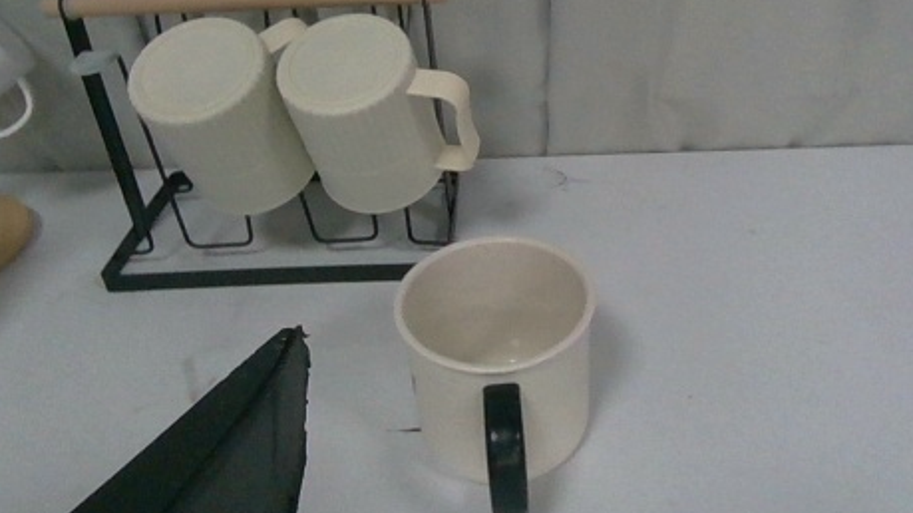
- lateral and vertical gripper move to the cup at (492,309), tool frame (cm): left: 3.3 / down: 22.0
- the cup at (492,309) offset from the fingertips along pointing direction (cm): 25.7
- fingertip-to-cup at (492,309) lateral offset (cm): left: 3.3
